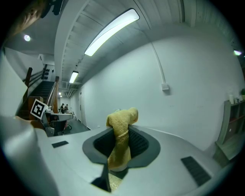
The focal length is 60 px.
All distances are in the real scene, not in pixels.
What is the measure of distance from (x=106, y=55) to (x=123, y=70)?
3.027ft

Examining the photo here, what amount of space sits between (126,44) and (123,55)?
0.331m

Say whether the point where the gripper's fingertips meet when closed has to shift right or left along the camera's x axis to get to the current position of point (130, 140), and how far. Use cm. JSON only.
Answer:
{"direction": "right", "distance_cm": 2.0}

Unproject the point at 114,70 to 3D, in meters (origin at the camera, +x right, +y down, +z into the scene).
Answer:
(-0.207, -0.644, 1.271)

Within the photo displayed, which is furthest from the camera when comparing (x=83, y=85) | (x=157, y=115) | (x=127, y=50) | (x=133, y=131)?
(x=83, y=85)

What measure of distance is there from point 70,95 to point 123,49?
574.6 cm

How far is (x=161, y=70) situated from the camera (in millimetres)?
699

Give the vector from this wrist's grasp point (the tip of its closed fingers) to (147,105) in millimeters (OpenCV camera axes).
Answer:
(390, 72, 721)

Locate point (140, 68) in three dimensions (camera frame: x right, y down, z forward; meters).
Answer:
(0.300, -0.499, 0.897)

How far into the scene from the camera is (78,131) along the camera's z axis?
1985 mm

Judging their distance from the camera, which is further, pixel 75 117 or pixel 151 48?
pixel 75 117

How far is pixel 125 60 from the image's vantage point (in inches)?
42.45

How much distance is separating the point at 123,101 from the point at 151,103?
0.507 meters

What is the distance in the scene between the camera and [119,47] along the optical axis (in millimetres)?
1186

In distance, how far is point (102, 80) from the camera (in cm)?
154.8

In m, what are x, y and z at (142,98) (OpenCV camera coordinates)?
(0.309, 0.015, 0.882)

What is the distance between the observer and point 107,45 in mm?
1143

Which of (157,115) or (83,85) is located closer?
(157,115)

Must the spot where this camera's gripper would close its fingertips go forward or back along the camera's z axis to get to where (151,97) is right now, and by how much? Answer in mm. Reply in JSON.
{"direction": "forward", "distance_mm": 693}

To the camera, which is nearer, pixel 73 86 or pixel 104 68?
pixel 104 68

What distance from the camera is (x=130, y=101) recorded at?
100.3 cm

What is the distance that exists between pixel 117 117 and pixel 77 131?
3025 mm

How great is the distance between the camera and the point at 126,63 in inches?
42.02

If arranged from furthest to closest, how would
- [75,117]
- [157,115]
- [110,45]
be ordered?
[75,117] > [110,45] > [157,115]

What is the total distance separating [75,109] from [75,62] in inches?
164.58

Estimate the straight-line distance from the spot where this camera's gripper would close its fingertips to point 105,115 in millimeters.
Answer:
1457

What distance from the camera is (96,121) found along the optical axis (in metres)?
1.728
